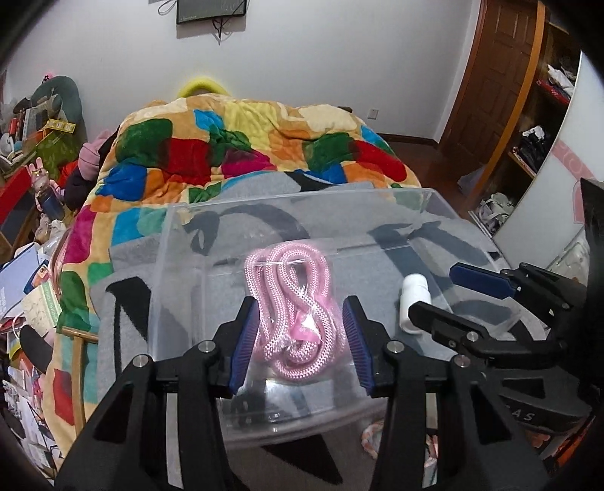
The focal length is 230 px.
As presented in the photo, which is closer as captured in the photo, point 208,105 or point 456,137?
point 208,105

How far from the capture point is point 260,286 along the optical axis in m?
0.17

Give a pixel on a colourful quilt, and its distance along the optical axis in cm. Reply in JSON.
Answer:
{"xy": [241, 143], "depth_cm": 59.9}

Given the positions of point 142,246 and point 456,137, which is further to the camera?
point 456,137

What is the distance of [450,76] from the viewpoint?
1.38 m

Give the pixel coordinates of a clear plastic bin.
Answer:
[181, 234]

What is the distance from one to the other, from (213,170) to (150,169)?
16.8cm

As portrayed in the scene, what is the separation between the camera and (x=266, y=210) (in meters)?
0.18

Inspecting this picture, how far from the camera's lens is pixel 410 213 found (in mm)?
229

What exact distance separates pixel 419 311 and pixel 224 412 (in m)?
0.15

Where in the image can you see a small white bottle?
[412, 299]

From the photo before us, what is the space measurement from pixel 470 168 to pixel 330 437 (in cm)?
223.5

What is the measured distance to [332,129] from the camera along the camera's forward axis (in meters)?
0.64

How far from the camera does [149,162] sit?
434 millimetres

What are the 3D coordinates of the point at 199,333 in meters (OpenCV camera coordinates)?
(-0.082, 0.071, 0.163)

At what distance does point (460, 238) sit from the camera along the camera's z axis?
7.32 inches

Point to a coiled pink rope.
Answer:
(298, 313)

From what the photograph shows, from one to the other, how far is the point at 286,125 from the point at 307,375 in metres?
0.67

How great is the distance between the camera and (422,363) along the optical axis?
0.06m

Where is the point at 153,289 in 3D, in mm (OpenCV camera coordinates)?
(-82, 24, 107)

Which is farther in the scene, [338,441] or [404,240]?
[404,240]

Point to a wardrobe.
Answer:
(529, 125)
